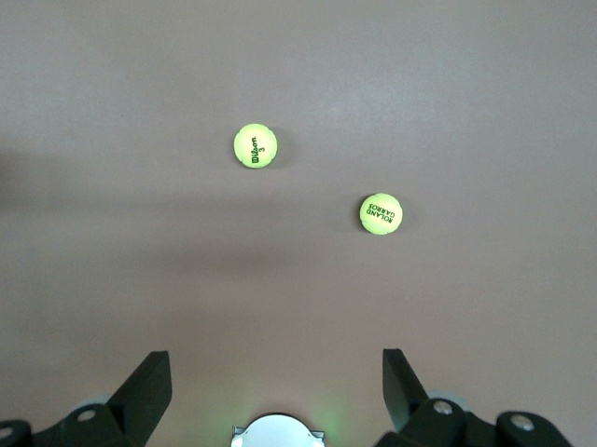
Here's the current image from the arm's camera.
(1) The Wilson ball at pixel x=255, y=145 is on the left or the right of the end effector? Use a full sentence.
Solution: Relative to my fingers, the Wilson ball at pixel x=255, y=145 is on my left.
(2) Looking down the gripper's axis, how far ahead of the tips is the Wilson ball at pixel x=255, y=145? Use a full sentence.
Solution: Along the gripper's pointing direction, the Wilson ball at pixel x=255, y=145 lies ahead of the fingertips by 40.5 centimetres.
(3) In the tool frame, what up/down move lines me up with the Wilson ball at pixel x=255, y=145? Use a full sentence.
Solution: The gripper's vertical error to the Wilson ball at pixel x=255, y=145, expressed in its own frame, is 13.5 centimetres up.
